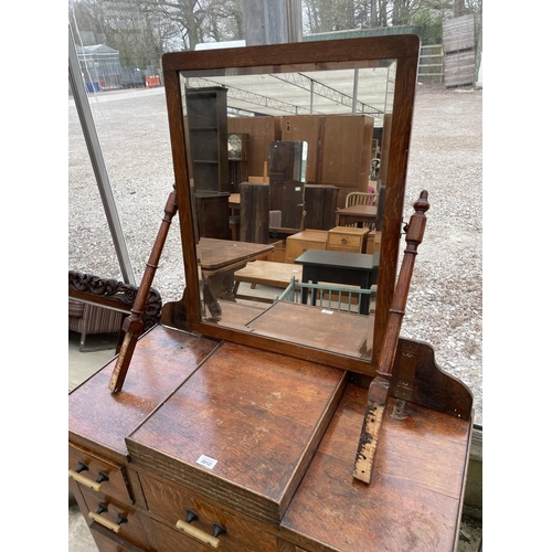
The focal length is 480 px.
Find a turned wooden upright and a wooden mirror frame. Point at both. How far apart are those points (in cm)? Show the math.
Turned wooden upright: pixel (389, 345), depth ≈ 97.9 cm
Wooden mirror frame: pixel (394, 170), depth ≈ 97.6 cm
Difference in the image plane ≈ 35.2 cm
Depth difference = 97.9 − 97.6 = 0.3 cm
Straight-line distance = √(difference in the image plane² + depth difference²) = √(35.2² + 0.3²) = 35.2 cm
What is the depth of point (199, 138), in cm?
117.8
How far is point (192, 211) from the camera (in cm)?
123.9
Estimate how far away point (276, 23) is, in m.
1.323
